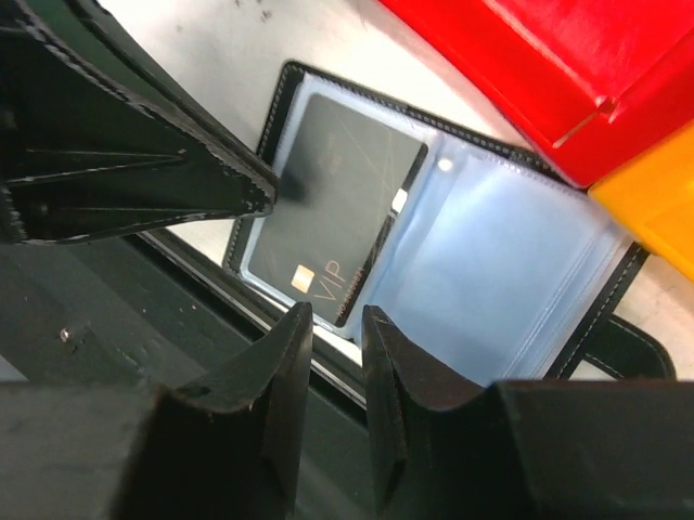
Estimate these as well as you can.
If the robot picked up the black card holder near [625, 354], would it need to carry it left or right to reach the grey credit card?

Left

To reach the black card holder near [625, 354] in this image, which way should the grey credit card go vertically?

Down

